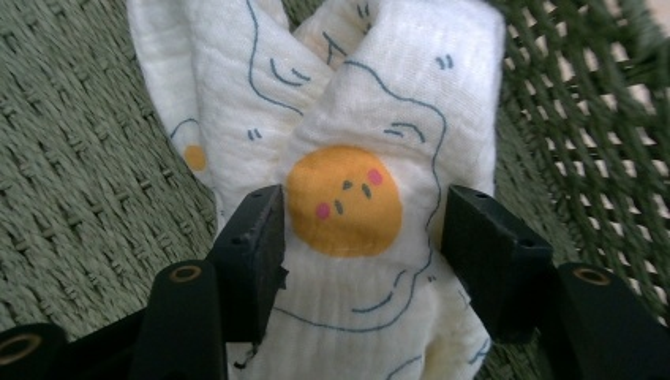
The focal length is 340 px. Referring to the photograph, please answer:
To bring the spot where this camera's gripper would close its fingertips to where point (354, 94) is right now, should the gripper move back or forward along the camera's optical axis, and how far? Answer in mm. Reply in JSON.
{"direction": "back", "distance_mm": 19}

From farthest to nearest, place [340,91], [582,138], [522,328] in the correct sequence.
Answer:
[582,138] > [340,91] > [522,328]

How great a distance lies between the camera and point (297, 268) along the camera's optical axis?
100mm

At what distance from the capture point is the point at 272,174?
0.106 m

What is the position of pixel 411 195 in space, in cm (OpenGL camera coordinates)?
(2.2, -0.1, -9.8)

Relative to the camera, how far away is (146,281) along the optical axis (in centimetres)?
14.4

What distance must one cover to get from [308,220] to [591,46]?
0.104 m

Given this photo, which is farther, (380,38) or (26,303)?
(26,303)

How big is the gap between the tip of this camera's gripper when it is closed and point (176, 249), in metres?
0.086

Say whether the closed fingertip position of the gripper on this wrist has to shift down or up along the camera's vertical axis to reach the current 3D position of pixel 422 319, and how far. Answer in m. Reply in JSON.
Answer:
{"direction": "down", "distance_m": 0.029}

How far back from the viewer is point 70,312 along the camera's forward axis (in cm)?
14.0

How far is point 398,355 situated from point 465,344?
0.78 inches

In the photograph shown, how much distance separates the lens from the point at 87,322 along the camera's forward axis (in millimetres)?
142

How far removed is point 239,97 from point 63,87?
91mm

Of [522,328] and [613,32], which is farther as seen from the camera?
[613,32]

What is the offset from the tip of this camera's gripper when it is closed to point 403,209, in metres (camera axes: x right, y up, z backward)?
(0.010, 0.002, 0.016)

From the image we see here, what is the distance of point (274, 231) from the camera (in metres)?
0.088

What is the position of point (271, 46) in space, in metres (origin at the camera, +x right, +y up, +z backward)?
(-0.019, 0.041, -0.099)

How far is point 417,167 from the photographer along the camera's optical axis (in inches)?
3.89

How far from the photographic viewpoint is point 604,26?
100mm

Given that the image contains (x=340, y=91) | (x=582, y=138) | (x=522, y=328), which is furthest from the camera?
(x=582, y=138)

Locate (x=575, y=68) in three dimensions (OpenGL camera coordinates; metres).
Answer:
(0.082, 0.041, -0.116)

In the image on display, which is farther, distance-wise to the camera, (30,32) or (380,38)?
(30,32)

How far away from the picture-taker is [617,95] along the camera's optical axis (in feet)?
0.354

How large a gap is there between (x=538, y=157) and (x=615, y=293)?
112 millimetres

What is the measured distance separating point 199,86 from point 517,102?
0.437 ft

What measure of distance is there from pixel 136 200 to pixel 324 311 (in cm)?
9.6
